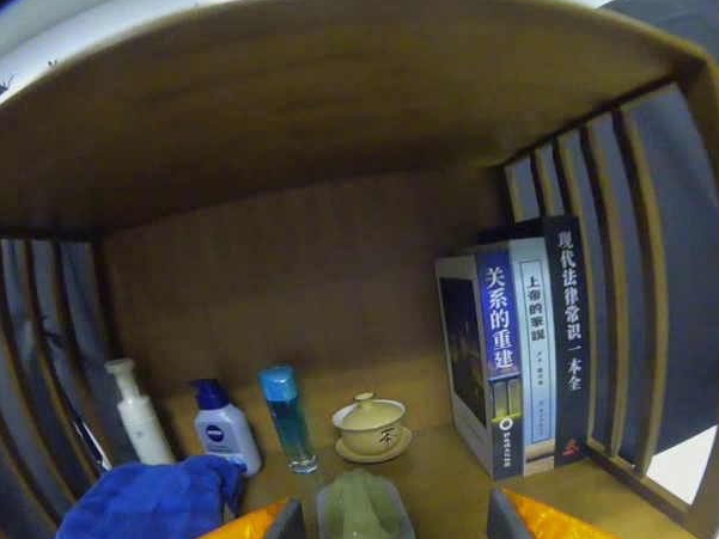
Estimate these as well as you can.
Need depth of the spot at pixel (269, 432) from the camera. I need it in m.
0.472 metres.
Which is the more distant of the spot at pixel (572, 411) and the spot at pixel (333, 253)?
The spot at pixel (333, 253).
How far apart, point to point, are the spot at pixel (598, 338) and the spot at pixel (269, 432)? I need it in m.
0.421 metres.
whats closer to the camera the spot at pixel (598, 338) or the spot at pixel (272, 97)
The spot at pixel (272, 97).
Need depth of the spot at pixel (282, 281) from the camera. I need it in m.
0.485 metres.
Give the depth of the spot at pixel (169, 482) relative to the camera. I need it in m.
0.306 metres.
